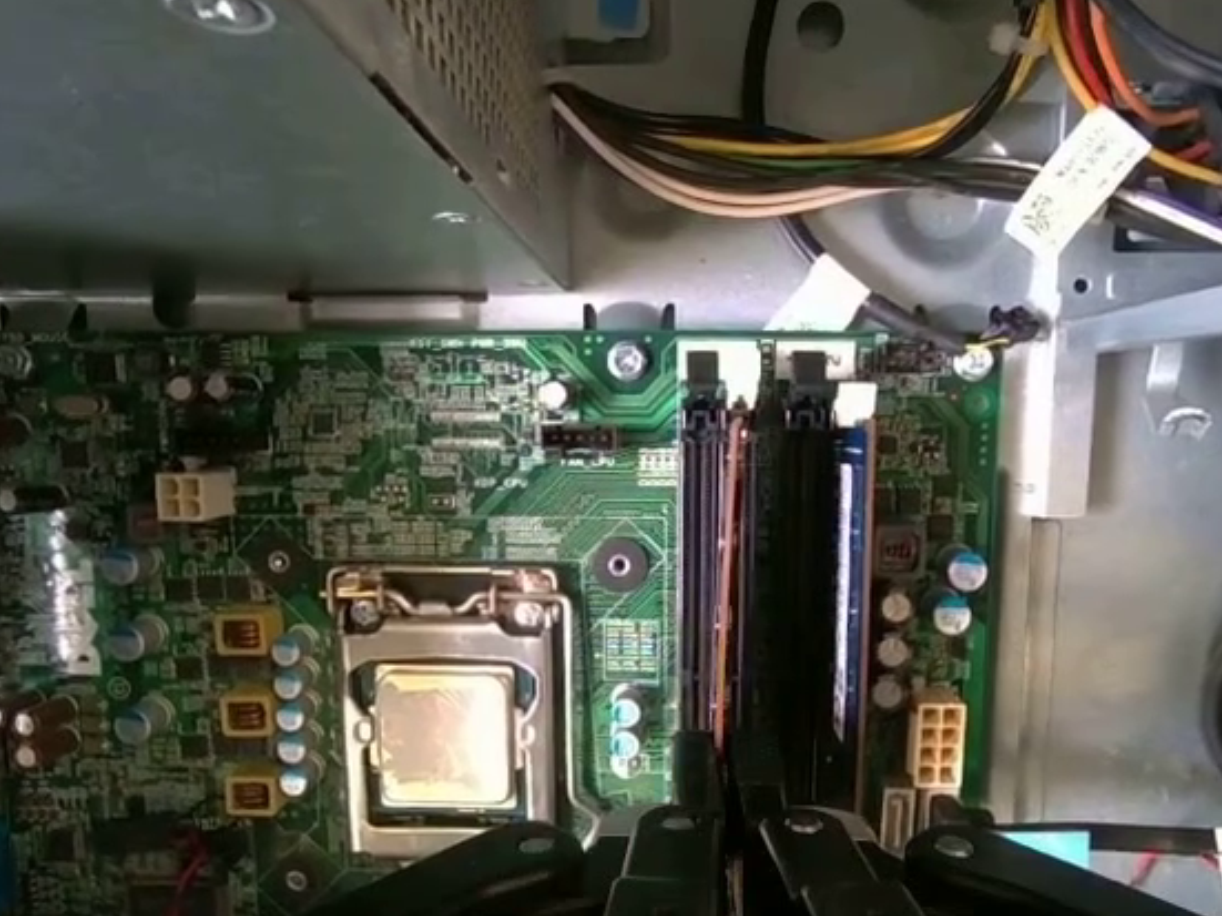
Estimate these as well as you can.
Q: Determine whether the processor socket @ 444,717 is wider than 0.05m.
A: no
Q: Depth to the motherboard @ 311,606, please. Answer in a sentence.
A: From where the picture was taken, the motherboard @ 311,606 is about 0.192m away.
